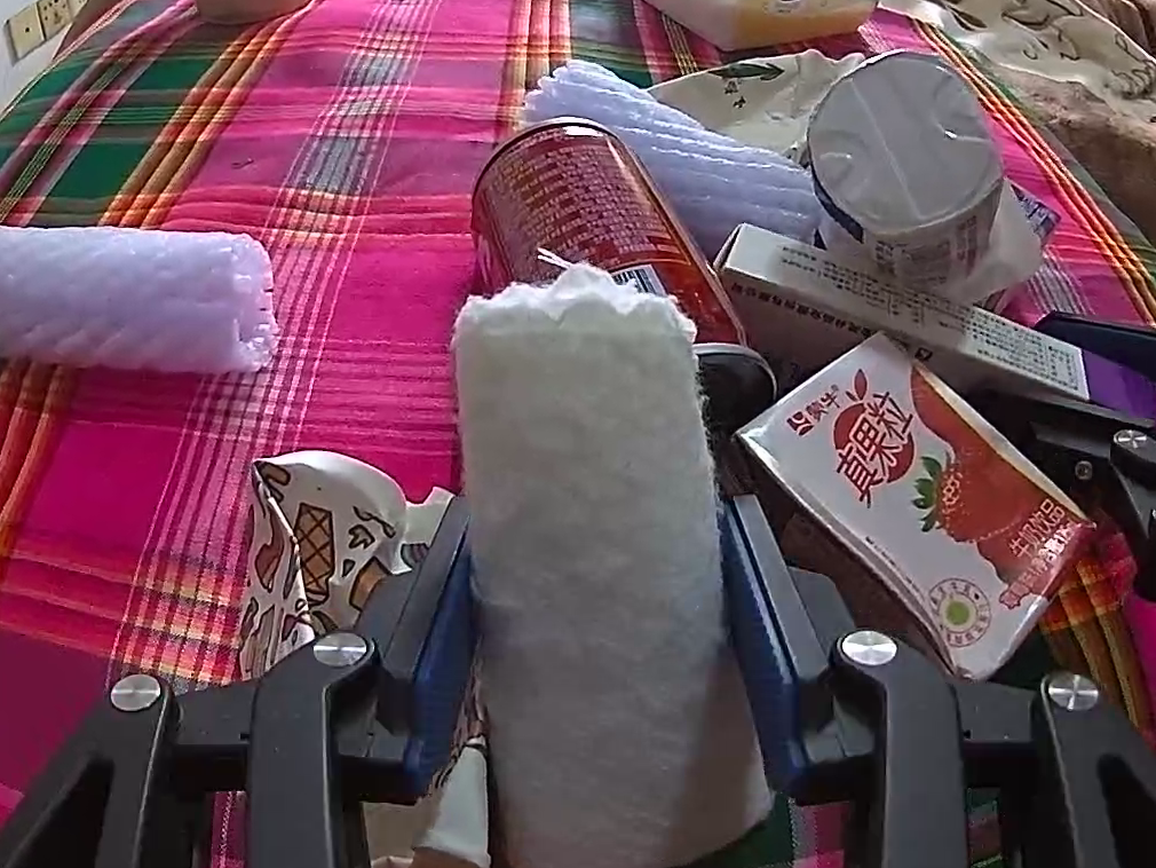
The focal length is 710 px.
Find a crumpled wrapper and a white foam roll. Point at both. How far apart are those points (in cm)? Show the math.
Crumpled wrapper: at (308, 538), depth ≈ 11.4 cm
White foam roll: at (594, 515), depth ≈ 9.6 cm
Offset in the image plane ≈ 5.3 cm
Depth offset = 11.4 - 9.6 = 1.8 cm
Total distance = √(offset in the image plane² + depth offset²) = √(5.3² + 1.8²) = 5.6 cm
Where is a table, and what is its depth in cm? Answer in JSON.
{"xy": [159, 424], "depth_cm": 15.2}
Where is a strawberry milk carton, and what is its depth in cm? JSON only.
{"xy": [926, 504], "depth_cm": 12.8}
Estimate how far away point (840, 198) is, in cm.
15.1
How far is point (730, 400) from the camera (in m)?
0.137
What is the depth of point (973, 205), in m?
0.141
